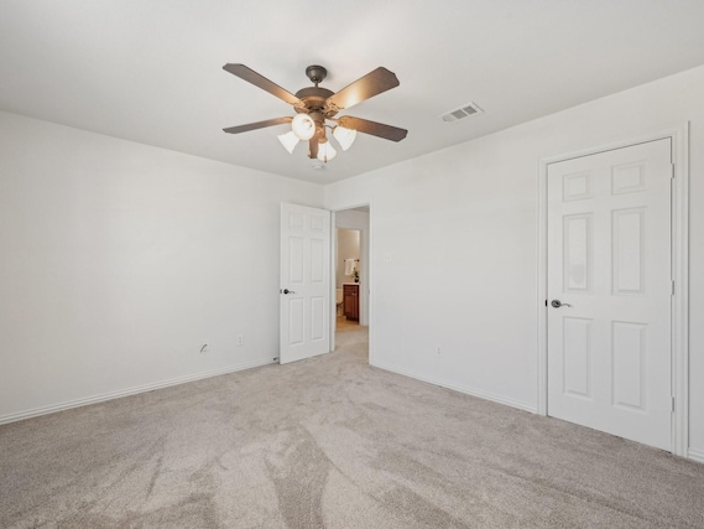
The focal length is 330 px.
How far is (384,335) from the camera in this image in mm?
4083

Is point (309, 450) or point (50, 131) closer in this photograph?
point (309, 450)

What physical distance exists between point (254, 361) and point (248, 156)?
2.46 m

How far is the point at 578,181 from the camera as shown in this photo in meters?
2.59

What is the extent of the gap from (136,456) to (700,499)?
329 centimetres

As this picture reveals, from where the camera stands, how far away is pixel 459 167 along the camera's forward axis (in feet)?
11.0

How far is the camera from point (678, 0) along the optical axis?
5.10ft

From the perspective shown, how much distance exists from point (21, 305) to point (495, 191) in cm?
421

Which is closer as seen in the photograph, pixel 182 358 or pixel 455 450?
pixel 455 450

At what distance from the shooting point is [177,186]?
3596 mm

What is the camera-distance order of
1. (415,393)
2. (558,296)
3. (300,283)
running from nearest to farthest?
(558,296) → (415,393) → (300,283)

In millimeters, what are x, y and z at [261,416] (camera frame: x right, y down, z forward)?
(-745, 1258, 2739)

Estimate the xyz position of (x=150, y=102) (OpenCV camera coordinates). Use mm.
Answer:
(-1529, -1230, 2521)

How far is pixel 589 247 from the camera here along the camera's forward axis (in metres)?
2.54

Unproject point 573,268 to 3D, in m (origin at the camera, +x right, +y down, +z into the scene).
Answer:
(1.76, 0.03, 2.62)

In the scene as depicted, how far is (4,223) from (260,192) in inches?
92.4

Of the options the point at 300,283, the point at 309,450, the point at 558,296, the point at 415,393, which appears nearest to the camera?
the point at 309,450

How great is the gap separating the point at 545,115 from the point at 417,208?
1458 millimetres

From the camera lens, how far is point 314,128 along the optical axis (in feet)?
6.57

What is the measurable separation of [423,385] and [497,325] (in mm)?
1023

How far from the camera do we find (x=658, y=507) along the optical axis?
1697mm

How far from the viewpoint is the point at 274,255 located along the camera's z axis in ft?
14.5

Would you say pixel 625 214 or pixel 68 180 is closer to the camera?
pixel 625 214
